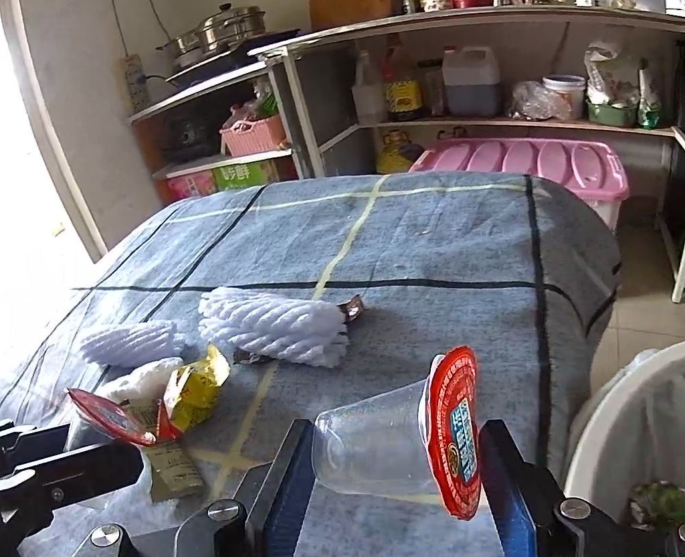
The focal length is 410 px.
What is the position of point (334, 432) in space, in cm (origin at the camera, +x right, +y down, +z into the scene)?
(-0.3, 4.2, 10.9)

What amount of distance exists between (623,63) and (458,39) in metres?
0.50

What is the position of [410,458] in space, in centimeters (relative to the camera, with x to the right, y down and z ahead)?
(1.5, 4.2, 8.9)

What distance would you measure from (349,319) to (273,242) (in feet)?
0.59

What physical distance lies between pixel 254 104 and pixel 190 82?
250 millimetres

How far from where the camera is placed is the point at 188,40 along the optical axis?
1.32 m

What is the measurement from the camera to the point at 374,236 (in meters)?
0.37

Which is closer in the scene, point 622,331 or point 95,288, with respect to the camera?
point 95,288

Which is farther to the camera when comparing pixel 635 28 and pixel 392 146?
pixel 392 146

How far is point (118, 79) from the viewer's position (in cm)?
123.6

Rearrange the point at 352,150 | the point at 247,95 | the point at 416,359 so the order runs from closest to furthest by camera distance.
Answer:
the point at 416,359 < the point at 247,95 < the point at 352,150

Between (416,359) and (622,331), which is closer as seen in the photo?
(416,359)

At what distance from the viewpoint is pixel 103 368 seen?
0.31m

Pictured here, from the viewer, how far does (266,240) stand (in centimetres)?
42.1

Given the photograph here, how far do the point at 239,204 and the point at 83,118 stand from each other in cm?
113.3

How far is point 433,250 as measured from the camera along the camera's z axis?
318 mm

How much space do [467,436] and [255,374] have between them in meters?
0.19

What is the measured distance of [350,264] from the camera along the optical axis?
331mm

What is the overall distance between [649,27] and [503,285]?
93.1cm

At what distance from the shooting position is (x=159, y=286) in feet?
1.34

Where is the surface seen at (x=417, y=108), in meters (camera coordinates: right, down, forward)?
(0.219, -0.541, 1.210)

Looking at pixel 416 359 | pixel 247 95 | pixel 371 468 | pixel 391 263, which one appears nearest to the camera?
pixel 371 468

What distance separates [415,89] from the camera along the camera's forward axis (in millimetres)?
1168
